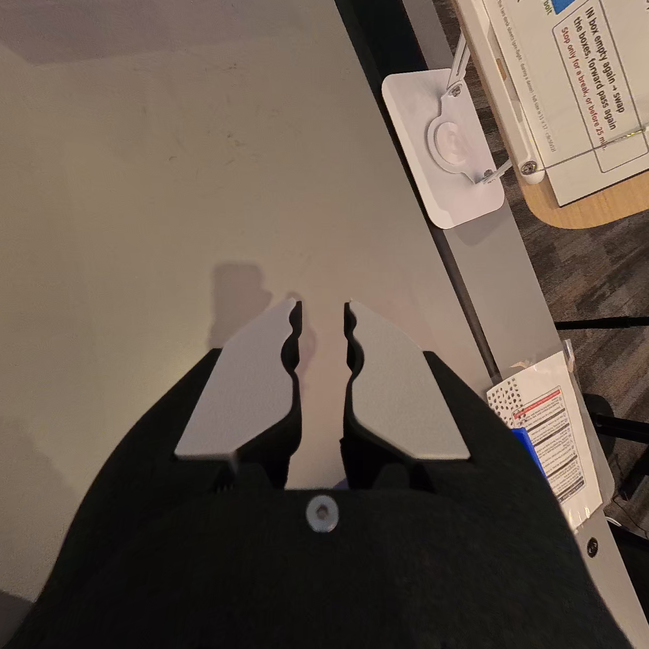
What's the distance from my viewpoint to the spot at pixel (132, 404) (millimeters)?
I'd estimate 253 millimeters.
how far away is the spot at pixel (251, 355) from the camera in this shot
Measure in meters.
Roughly 0.091 meters.
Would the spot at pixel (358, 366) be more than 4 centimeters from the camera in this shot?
yes
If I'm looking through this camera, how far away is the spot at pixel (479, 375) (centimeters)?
40.3 centimeters from the camera.
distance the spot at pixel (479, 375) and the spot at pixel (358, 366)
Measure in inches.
Around 15.3 inches.
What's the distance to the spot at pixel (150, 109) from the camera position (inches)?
The spot at pixel (150, 109) sits about 10.8 inches away.
